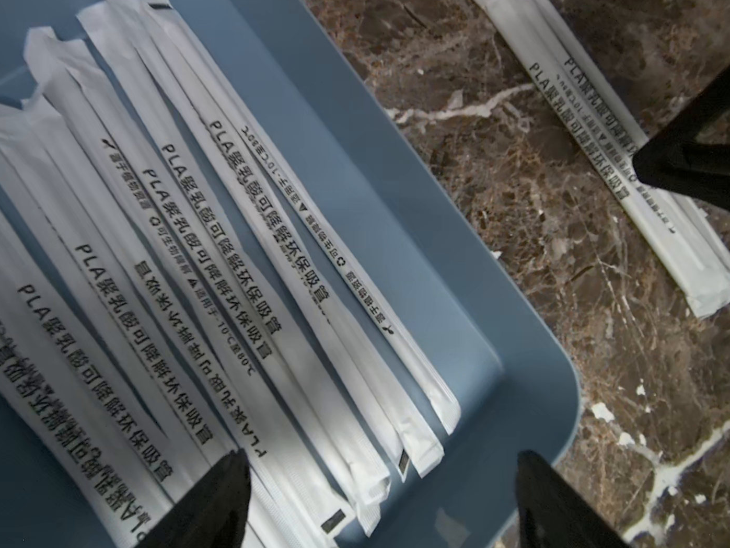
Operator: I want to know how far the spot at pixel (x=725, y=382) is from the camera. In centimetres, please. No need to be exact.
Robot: Around 21 centimetres.
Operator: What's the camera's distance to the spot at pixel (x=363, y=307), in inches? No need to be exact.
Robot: Around 7 inches.
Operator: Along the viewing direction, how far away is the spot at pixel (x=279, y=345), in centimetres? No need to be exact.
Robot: Around 15 centimetres.
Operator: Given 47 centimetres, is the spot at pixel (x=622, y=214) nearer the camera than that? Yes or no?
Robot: Yes.
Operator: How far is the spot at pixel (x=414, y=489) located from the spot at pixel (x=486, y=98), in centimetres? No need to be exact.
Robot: Around 19 centimetres.
